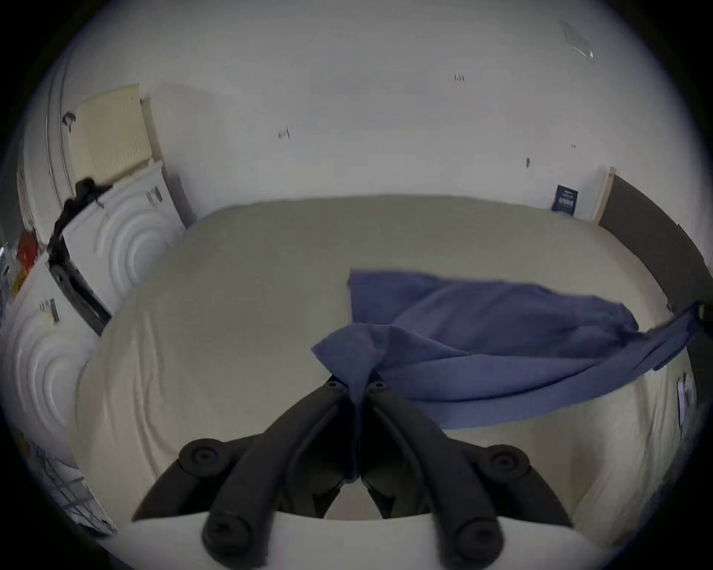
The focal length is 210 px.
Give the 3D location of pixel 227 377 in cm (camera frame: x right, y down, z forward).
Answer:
(-18.4, 13.1, 24.4)

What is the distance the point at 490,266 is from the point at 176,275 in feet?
2.540

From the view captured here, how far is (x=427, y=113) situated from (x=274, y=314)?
0.772 m

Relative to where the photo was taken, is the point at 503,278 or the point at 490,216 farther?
the point at 490,216

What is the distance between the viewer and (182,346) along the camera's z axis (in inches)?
11.03

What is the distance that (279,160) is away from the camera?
695 millimetres

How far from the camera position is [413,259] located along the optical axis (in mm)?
405

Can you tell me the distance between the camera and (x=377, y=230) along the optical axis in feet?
1.657

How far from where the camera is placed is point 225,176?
2.400ft

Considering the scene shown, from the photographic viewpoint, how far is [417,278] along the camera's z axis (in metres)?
0.344

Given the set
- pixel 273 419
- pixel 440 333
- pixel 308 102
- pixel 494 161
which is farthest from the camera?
pixel 494 161

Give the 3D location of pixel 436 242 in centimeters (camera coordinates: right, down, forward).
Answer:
(17.9, -9.7, 44.8)

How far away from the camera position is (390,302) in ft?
1.040

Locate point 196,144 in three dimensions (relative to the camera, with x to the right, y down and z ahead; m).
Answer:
(-0.713, -0.630, 0.609)

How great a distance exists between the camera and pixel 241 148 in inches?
25.65

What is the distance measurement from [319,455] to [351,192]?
0.834 metres

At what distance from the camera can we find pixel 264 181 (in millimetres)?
755

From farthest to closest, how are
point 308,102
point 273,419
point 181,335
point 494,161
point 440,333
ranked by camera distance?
point 494,161 > point 308,102 > point 181,335 > point 440,333 > point 273,419

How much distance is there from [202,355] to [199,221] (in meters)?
0.731

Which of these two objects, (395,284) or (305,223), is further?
(305,223)

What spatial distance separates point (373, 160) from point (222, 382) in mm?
784

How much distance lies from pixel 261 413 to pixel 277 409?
22mm

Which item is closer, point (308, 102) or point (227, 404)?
point (227, 404)
